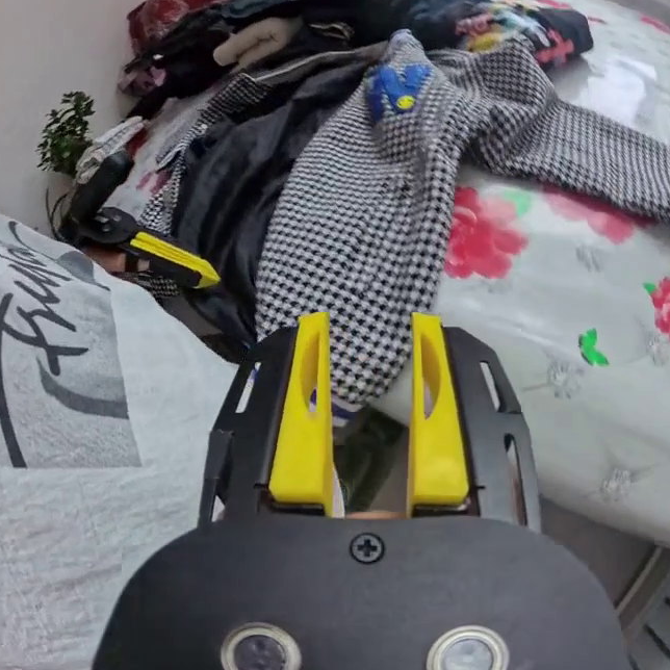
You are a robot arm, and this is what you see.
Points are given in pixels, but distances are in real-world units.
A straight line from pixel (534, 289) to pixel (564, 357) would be 84 millimeters long.
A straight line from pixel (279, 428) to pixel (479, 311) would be 288 millimeters long.
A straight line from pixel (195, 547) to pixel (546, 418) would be 312 millimeters long.
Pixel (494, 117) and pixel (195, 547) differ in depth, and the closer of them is pixel (195, 547).
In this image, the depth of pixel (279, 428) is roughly 77 millimeters.
